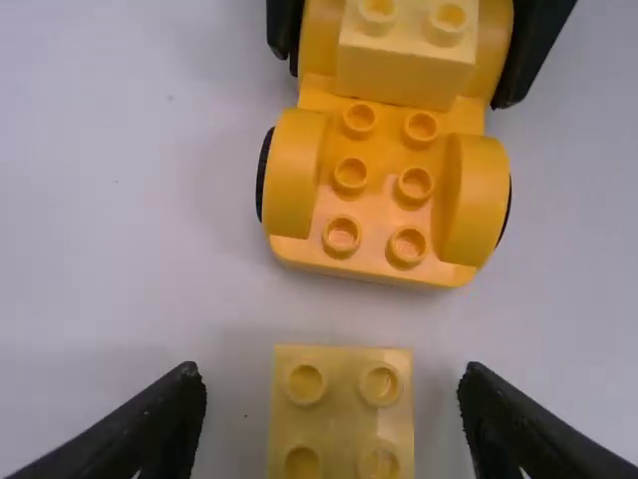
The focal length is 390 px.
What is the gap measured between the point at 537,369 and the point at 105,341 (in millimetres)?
121

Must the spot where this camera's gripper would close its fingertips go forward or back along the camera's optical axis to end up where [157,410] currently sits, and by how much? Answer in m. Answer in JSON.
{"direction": "back", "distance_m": 0.025}

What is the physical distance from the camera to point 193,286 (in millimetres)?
111

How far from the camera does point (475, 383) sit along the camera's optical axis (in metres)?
0.086

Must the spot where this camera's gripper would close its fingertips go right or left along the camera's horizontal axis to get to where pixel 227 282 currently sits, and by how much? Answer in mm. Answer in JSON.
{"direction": "left", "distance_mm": 29}

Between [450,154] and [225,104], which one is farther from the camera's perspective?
[225,104]

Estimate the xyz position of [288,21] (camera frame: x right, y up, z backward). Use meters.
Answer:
(-0.010, 0.059, -0.103)

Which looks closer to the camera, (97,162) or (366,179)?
(366,179)

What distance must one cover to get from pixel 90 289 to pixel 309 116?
0.259 feet

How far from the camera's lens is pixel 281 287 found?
0.112 metres

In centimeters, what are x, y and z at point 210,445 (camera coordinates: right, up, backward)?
(-3.0, -5.3, -10.1)

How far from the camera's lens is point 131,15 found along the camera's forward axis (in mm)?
136

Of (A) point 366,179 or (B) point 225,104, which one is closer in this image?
(A) point 366,179

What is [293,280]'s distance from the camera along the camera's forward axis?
113mm

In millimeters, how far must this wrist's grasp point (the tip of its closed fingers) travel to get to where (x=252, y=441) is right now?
27

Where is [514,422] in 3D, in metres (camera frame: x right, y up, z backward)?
(0.033, -0.031, -0.068)

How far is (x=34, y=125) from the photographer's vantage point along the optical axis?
0.406 ft

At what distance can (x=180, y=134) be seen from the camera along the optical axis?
124 millimetres

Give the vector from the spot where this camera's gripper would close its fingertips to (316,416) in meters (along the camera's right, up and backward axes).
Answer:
(-0.003, -0.003, 0.010)

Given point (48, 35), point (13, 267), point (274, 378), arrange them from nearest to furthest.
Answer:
point (274, 378), point (13, 267), point (48, 35)

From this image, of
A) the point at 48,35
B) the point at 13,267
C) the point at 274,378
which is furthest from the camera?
the point at 48,35

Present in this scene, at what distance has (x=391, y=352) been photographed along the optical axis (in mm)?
89

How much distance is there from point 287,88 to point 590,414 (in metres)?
0.133

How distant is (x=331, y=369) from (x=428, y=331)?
3.6 centimetres

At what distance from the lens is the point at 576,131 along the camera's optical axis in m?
0.130

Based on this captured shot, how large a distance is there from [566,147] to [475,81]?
47 mm
